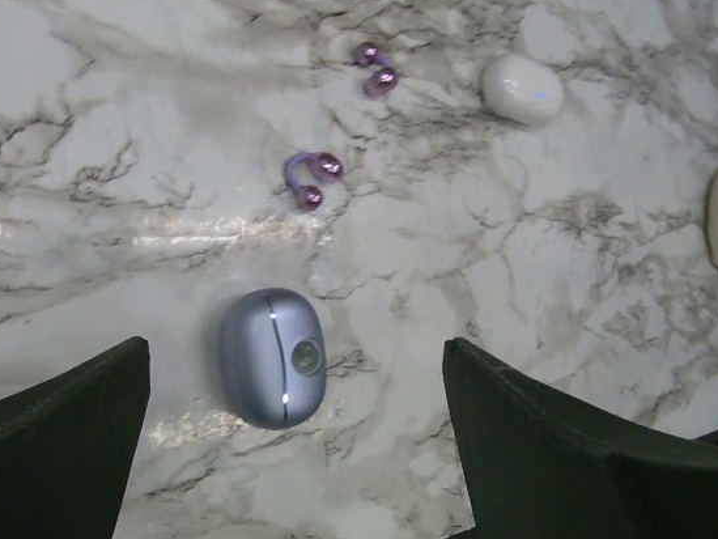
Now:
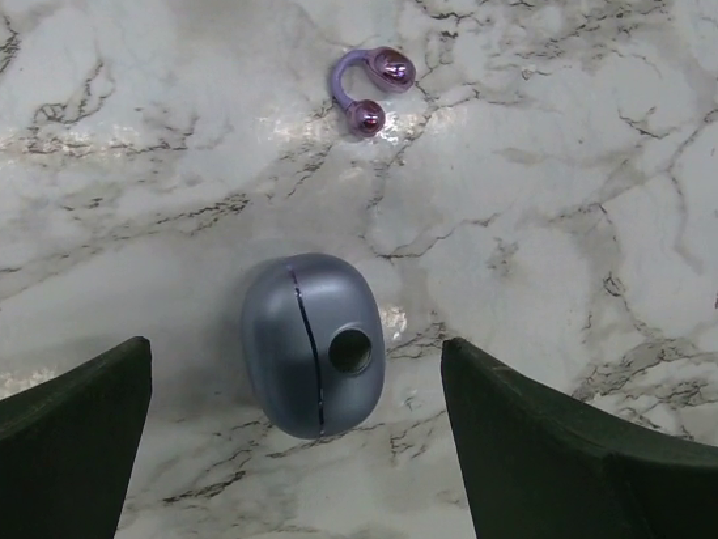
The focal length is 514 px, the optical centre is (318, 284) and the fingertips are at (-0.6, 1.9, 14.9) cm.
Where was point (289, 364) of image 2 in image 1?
[262, 364]
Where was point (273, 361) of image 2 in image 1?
[249, 363]
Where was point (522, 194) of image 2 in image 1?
[410, 259]
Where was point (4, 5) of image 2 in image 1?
[66, 96]
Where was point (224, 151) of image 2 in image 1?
[211, 212]
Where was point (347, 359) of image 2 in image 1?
[303, 363]
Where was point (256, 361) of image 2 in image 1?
[233, 366]
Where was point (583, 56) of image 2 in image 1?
[443, 172]
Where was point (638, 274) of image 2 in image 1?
[488, 321]
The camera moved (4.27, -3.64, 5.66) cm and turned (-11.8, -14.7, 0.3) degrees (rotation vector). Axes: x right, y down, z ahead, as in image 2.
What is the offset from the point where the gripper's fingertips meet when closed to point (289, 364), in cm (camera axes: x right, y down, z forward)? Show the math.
Same point in image 1: (262, 364)
Lens distortion: small
Corrected for the turn = (262, 364) rotated by (11.8, 14.7, -0.3) degrees = (395, 257)
Shift in y = 257 - 364 = -107 px
Pixels from centre = 257 - 284 = -27 px
Depth = (focal length * move down - pixels from centre * move ahead) / shift = (514 * (-3.64) - (-27) * 5.66) / (-107) = (-1870.96 - (-152.82)) / (-107) = -1718.14 / (-107) = 16.1 cm
Right of the camera = (x - centre x) * depth / focal length = (289 - 318) * 16.1 / 514 = -0.9 cm
Down from the camera = (y - centre y) * depth / focal length = (364 - 284) * 16.1 / 514 = 2.5 cm
From the fingertips = (right, down, depth) - fingertips = (-0.9, 2.5, 16.1) - (-0.6, 1.9, 14.9) = (-0.3, 0.6, 1.2) cm
Would closing now pinch that exact spot? maybe
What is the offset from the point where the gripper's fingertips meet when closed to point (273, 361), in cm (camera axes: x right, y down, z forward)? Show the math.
Same point in image 1: (249, 363)
Lens distortion: small
Corrected for the turn = (249, 363) rotated by (11.8, 14.7, -0.3) degrees = (382, 256)
Shift in x = 382 - 273 = 109 px
Pixels from centre = 382 - 318 = 64 px
Depth = (focal length * move right - pixels from centre * move ahead) / shift = (514 * 4.27 - 64 * 5.66) / 109 = (2194.78 - 362.24) / 109 = 1832.54 / 109 = 16.8 cm
Right of the camera = (x - centre x) * depth / focal length = (273 - 318) * 16.8 / 514 = -1.5 cm
Down from the camera = (y - centre y) * depth / focal length = (361 - 284) * 16.8 / 514 = 2.5 cm
From the fingertips = (right, down, depth) - fingertips = (-1.5, 2.5, 16.8) - (-0.6, 1.9, 14.9) = (-0.9, 0.6, 1.9) cm
Would closing now pinch that exact spot? no
